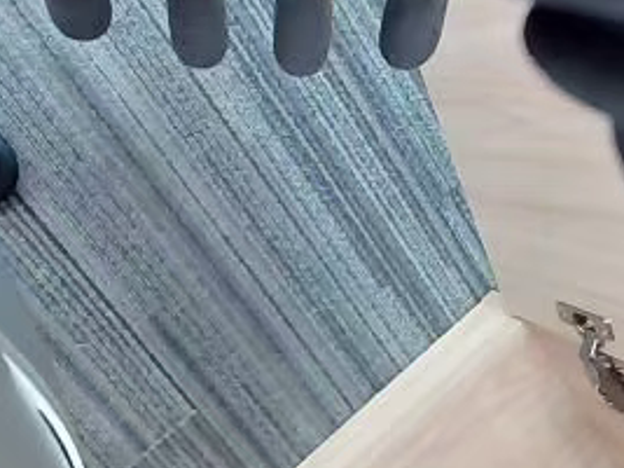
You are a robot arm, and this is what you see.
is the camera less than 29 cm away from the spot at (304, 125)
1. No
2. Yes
1
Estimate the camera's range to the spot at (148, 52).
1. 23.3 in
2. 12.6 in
1
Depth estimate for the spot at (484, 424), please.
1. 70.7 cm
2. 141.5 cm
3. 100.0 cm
1
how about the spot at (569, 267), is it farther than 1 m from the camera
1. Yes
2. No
2
